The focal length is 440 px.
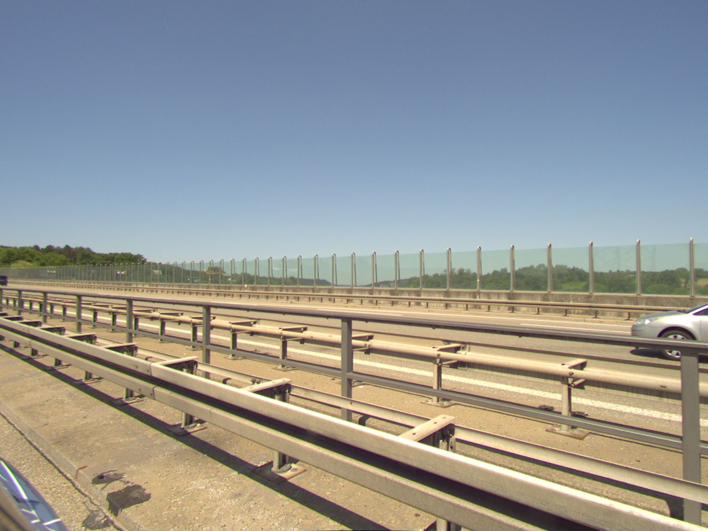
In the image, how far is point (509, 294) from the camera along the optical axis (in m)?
23.8

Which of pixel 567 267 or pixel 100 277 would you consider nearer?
pixel 567 267

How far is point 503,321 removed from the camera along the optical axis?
64.3 ft

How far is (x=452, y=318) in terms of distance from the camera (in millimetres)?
20943

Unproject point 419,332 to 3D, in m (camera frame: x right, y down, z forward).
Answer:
(2.04, 2.03, 13.77)

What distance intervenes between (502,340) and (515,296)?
1273cm

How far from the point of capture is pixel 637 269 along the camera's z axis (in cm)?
1994

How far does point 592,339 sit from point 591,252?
1048 centimetres

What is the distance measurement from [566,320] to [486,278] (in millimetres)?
5441

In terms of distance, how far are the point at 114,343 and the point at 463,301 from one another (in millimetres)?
18826

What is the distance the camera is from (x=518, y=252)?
78.6 feet

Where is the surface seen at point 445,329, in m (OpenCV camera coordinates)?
(3.11, 2.11, 14.91)

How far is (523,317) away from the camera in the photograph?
70.5 feet

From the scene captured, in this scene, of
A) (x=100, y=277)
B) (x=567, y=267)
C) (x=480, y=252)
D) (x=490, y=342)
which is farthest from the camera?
(x=100, y=277)

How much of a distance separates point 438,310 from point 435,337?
522 inches

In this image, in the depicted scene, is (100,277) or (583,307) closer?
(583,307)

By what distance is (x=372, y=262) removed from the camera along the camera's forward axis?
100 feet

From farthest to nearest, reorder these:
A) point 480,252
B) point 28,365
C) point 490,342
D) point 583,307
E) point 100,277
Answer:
point 100,277
point 480,252
point 583,307
point 490,342
point 28,365

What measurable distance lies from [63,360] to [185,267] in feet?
149

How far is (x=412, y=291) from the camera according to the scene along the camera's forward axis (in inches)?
1114

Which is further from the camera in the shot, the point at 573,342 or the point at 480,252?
the point at 480,252

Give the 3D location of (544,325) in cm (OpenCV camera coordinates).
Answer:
(764, 234, 1752)

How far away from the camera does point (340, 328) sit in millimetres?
14896
